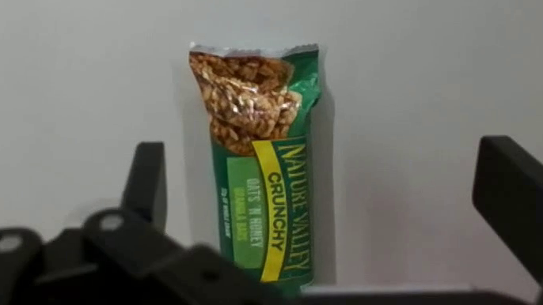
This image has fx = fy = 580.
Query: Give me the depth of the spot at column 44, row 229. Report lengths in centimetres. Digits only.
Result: 26.7
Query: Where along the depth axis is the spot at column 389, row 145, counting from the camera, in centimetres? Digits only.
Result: 26.9
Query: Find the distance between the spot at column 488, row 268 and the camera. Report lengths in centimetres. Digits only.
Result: 29.8
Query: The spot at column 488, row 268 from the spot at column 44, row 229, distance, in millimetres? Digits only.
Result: 213
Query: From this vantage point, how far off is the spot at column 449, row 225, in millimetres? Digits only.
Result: 287
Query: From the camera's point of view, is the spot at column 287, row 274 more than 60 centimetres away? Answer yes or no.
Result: no
